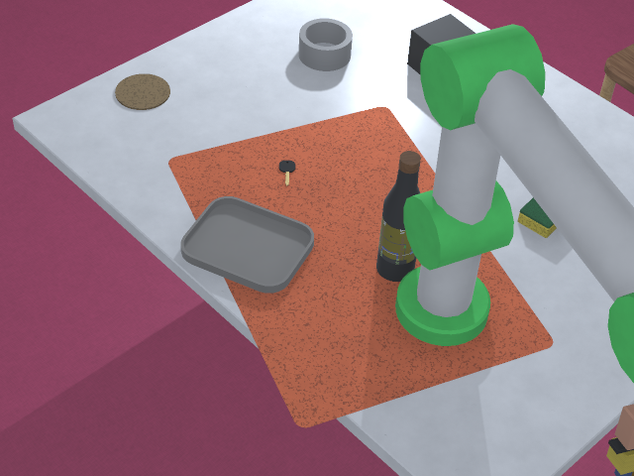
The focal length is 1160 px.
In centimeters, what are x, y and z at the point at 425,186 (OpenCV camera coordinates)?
(18.2, -8.5, 194.9)

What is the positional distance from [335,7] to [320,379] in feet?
2.991

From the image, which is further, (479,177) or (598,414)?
(598,414)

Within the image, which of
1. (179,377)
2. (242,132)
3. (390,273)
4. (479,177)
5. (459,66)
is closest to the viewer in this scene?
(459,66)

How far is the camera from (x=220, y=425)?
2.442 m

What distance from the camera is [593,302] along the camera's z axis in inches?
70.31

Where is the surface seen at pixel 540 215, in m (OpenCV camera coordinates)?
(0.359, -0.036, 1.872)

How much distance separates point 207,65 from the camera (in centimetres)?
214.9

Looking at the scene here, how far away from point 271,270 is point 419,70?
567mm

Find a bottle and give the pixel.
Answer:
[393, 227]

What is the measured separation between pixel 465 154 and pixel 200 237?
0.528m

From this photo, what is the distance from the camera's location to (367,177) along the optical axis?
1.959 metres

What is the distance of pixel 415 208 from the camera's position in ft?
5.246

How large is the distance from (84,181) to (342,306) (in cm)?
49.5

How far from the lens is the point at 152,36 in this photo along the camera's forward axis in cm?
336.5

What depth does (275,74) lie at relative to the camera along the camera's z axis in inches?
84.23

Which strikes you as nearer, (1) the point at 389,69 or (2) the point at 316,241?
(2) the point at 316,241

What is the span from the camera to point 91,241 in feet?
9.163
